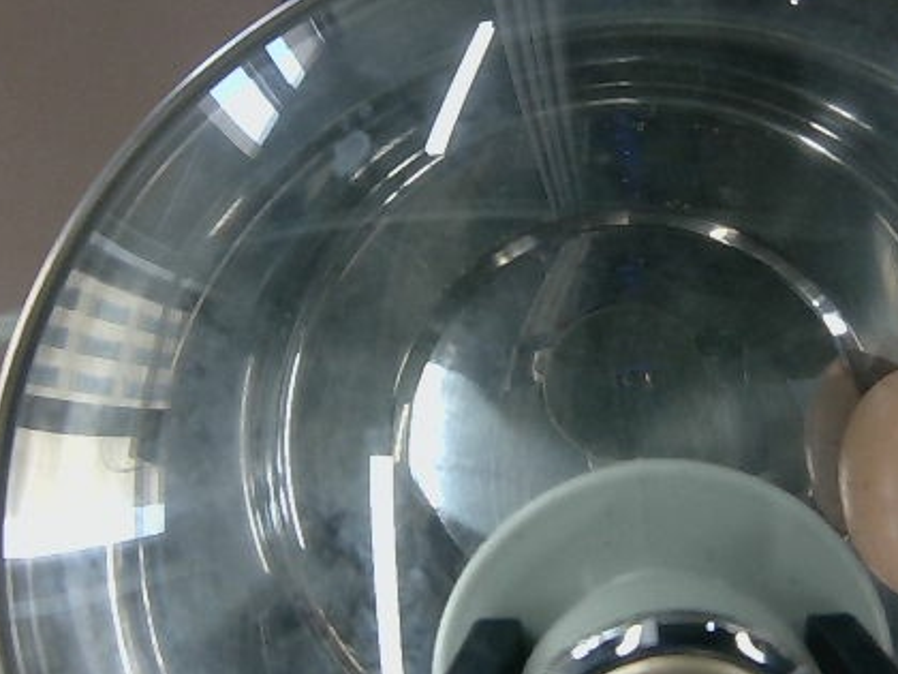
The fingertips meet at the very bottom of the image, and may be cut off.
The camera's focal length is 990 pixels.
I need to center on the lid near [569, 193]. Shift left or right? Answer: left
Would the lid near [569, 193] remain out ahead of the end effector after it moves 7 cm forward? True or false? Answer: true
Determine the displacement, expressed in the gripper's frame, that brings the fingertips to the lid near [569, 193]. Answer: left 1.6 cm, then up 7.7 cm, then forward 8.9 cm
